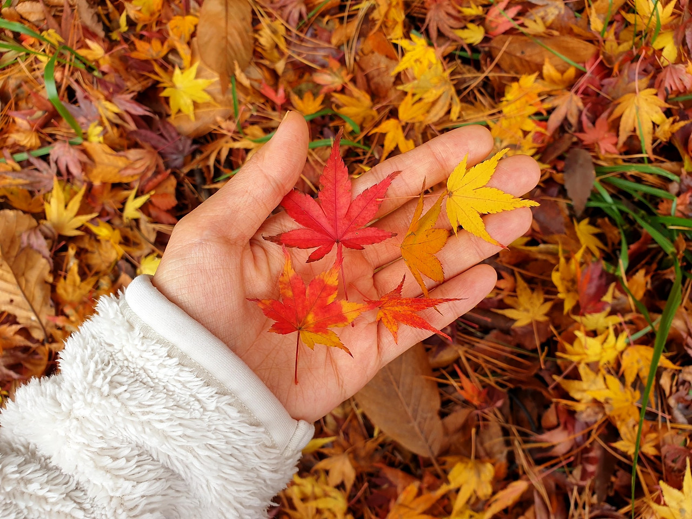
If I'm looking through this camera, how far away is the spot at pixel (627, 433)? 0.31 m
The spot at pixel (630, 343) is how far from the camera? 0.31 m
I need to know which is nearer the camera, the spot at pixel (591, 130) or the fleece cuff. the fleece cuff
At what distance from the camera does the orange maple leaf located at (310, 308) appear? 0.24 m
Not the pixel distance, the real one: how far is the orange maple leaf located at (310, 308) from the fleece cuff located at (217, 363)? 0.05 m
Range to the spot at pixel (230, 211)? 0.25 m
